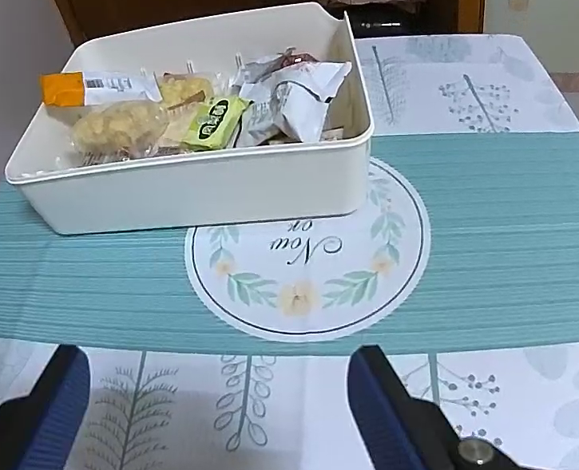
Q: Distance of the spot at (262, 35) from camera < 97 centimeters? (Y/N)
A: Y.
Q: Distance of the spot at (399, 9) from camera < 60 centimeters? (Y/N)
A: N.
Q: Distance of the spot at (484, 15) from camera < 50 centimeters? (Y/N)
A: N.
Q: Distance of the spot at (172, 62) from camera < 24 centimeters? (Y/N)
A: N.
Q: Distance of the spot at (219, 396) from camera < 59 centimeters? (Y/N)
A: Y.
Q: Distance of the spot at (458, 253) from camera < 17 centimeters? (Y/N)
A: N.
